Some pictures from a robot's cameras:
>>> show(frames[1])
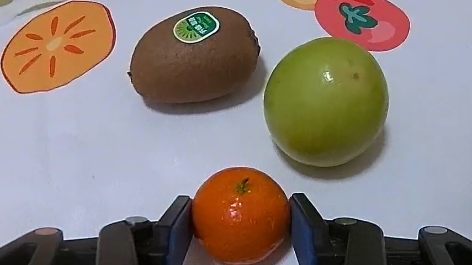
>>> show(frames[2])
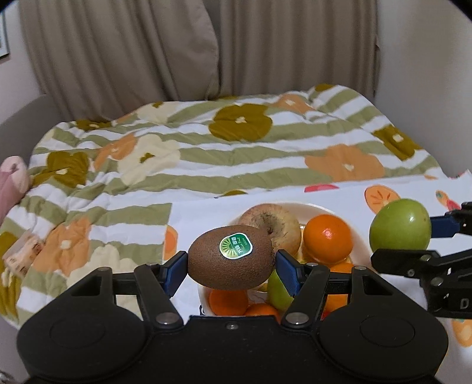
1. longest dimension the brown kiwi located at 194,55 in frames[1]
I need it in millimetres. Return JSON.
{"result_mm": 65}
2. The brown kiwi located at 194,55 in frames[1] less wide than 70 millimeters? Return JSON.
{"result": true}
